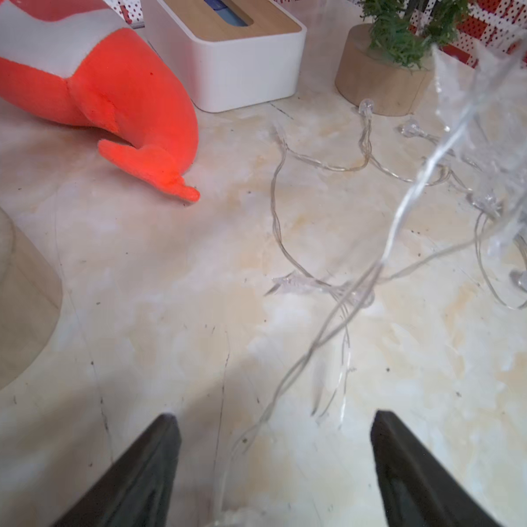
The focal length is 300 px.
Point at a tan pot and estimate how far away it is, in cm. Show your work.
Pixel: (370, 77)
Edge pixels: (343, 52), (420, 100)
Apparent size = sqrt((420 - 343)^2 + (100 - 52)^2) = 91 px
Actual size ≈ 10.3 cm
Depth = focal length * actual size / apparent size = 300 * 10.3 / 91 = 34.0 cm
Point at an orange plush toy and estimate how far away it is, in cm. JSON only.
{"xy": [59, 55], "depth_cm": 20.0}
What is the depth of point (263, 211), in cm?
24.2
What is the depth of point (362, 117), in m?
0.342
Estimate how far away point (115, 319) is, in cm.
17.9
